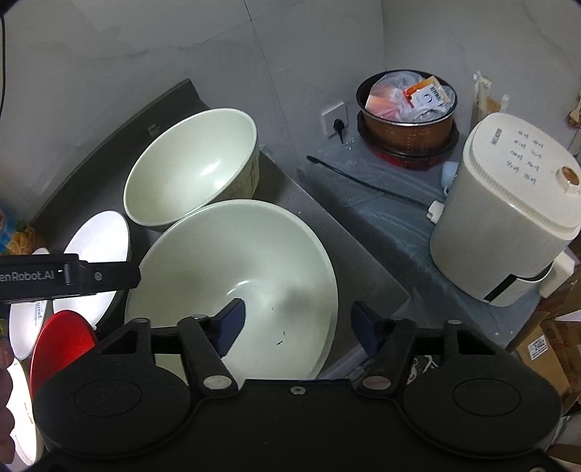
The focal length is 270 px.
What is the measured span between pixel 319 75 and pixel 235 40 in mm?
247

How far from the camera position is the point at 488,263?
310 mm

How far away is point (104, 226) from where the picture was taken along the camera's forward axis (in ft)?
0.98

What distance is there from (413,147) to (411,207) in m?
0.13

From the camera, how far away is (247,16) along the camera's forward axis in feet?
1.26

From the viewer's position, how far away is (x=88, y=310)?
0.26 metres

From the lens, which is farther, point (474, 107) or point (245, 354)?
point (474, 107)

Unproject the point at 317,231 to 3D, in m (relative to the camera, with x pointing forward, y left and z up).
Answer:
(0.249, -0.017, 0.007)

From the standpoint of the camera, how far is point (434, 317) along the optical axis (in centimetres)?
43.3

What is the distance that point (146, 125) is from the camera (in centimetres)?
41.2

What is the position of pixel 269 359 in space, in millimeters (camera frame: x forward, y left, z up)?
(186, 23, -90)

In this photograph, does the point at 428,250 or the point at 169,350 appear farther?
the point at 428,250

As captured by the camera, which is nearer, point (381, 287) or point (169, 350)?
point (169, 350)

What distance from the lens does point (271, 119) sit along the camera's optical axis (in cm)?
60.4

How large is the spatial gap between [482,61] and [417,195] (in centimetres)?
37.3

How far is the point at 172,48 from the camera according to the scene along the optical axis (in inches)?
13.92

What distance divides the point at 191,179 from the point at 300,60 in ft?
1.42

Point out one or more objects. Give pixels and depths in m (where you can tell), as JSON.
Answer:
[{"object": "white appliance", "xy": [508, 217], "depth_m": 0.235}, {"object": "red bowl", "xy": [61, 349]}]
